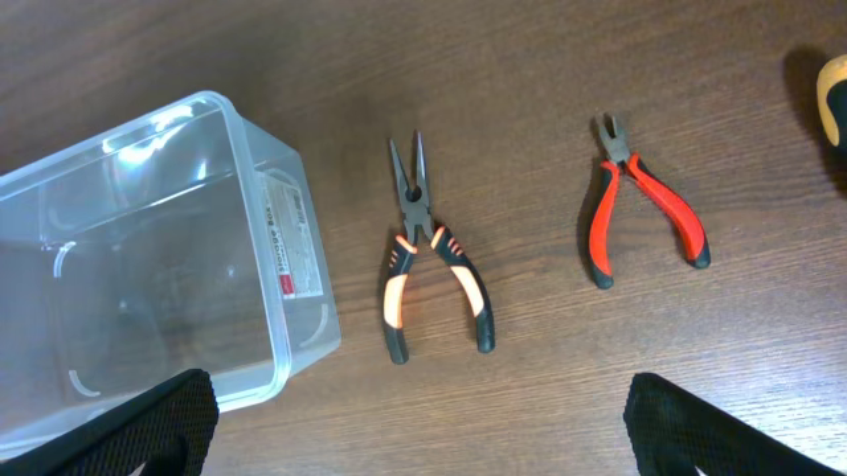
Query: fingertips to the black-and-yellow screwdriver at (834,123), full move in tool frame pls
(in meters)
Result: 0.234 m right / 0.029 m up / 0.176 m forward
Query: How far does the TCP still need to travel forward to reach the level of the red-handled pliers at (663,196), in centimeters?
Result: about 18.3 cm
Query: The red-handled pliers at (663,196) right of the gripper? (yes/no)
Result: yes
